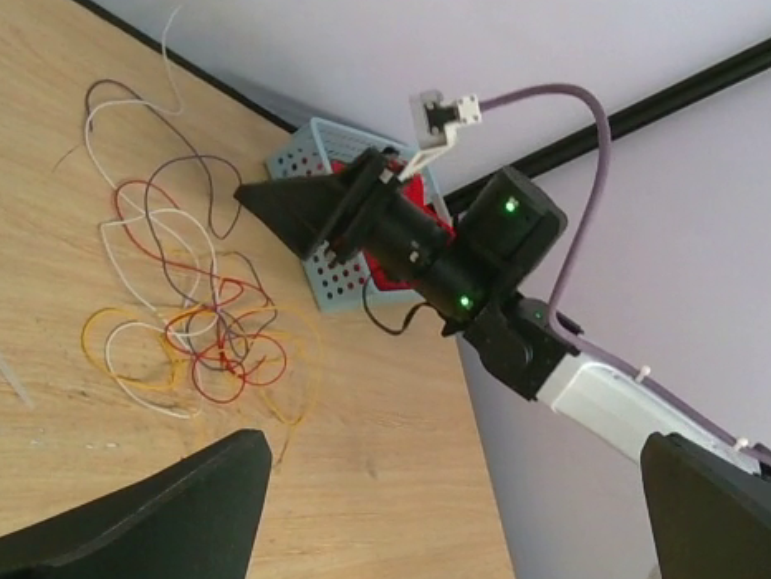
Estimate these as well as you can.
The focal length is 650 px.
From the hand's current position, the thin straight white strip is to the left.
Projected onto the approach axis, the distance from the fingertips to the thin straight white strip comes to one hundred eighty millimetres.
